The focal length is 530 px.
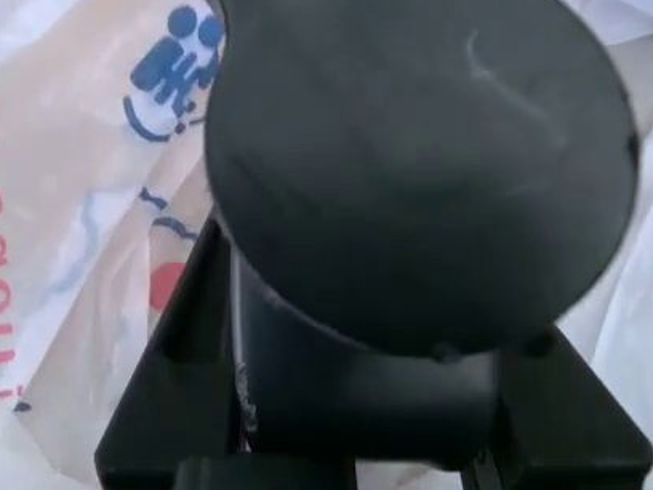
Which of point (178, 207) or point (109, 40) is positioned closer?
point (109, 40)

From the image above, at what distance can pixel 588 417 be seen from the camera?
0.08 metres

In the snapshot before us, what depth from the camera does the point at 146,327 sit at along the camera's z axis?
0.16 metres

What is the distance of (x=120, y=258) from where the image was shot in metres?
0.15

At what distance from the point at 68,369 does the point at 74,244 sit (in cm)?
3.6

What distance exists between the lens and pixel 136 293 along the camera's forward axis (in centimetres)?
15.8

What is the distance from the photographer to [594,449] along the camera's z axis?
0.248 feet

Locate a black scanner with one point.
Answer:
(418, 151)

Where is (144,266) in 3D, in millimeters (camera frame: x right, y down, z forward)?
(-56, 7, 158)

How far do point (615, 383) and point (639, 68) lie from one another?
112 millimetres

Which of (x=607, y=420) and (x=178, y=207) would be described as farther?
(x=178, y=207)

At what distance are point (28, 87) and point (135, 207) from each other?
0.04 metres

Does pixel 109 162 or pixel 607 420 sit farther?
pixel 109 162

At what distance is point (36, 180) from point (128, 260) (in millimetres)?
35

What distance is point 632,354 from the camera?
0.15 meters

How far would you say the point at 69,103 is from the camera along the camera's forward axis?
0.426 ft

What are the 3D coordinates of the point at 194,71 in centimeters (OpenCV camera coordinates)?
(-3.7, -4.9, 14.5)

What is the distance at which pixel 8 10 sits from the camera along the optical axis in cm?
10.6
